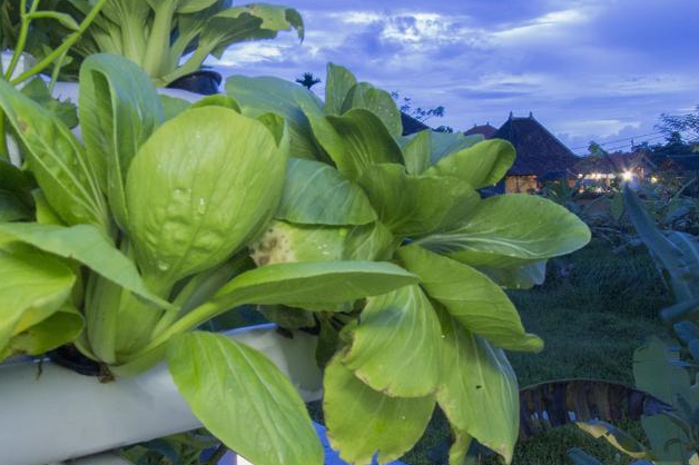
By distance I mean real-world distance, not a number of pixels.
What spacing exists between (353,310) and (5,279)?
0.54 feet

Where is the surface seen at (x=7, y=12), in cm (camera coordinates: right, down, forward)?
(-19, -12, 40)

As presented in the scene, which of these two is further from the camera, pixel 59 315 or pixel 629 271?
pixel 629 271

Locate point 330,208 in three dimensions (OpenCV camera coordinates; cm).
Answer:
(-1, -1, 31)

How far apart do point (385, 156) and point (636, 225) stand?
105cm

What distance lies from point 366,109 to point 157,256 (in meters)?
0.14

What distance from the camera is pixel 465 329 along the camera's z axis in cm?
37

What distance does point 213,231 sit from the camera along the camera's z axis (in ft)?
0.80

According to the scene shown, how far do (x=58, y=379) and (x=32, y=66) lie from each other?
0.61 ft

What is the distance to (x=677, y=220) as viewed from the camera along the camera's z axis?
4.89 m

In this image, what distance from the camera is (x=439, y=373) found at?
337mm

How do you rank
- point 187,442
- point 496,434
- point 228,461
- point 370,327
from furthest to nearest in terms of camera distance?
point 228,461
point 187,442
point 496,434
point 370,327

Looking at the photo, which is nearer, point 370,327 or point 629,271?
point 370,327

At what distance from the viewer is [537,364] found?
3.55 m

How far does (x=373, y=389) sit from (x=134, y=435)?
101 mm

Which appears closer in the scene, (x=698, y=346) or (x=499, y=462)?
(x=698, y=346)

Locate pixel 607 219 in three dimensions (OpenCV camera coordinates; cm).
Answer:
(173, -9, 538)

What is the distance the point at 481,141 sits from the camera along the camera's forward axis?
0.37 metres

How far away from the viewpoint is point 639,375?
161cm

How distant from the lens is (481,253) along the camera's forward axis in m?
0.36

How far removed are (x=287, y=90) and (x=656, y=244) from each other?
1.10 metres

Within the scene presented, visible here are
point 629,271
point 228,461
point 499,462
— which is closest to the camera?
point 228,461

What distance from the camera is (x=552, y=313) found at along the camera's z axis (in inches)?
183
